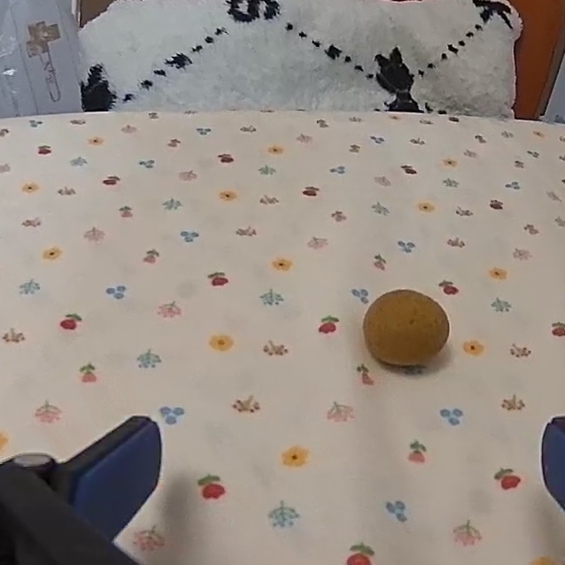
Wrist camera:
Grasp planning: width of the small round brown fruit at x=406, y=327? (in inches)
1.1
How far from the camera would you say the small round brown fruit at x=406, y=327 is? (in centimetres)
20.9
